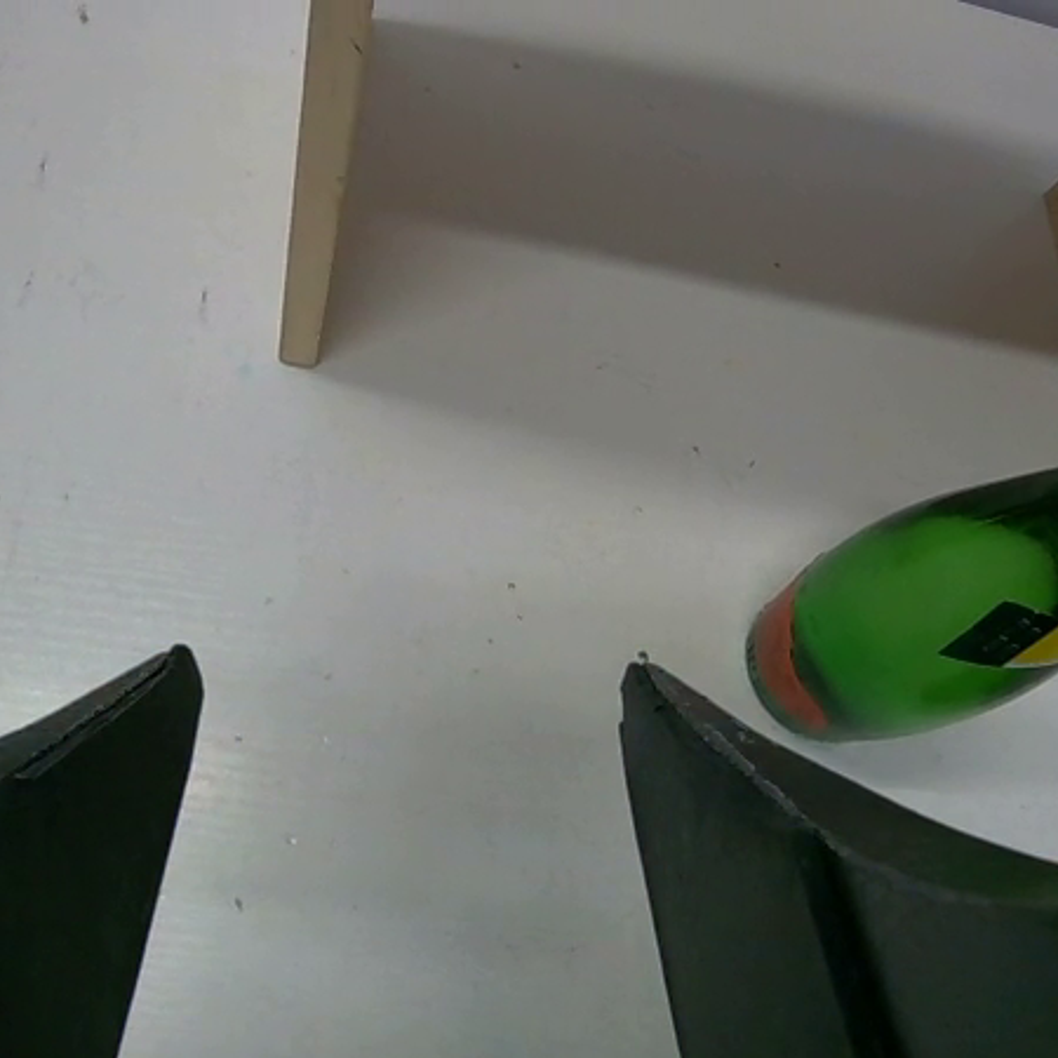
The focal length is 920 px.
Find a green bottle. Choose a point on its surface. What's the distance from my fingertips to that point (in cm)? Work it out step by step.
Where the fingertips would meet: pixel (406, 680), depth: about 14.9 cm
Green bottle: pixel (967, 598), depth: about 24.7 cm
Ahead = object depth - fingertip depth = 24.7 - 14.9 = 9.8 cm
Right of the fingertips: about 14.8 cm
Down from the fingertips: about -1.0 cm
Straight-line distance = sqrt(ahead^2 + right^2 + down^2) = sqrt(9.8^2 + 14.8^2 + (-1.0)^2) = 17.8 cm
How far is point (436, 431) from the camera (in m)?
0.356
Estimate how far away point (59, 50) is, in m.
0.386
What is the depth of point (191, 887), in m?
0.281
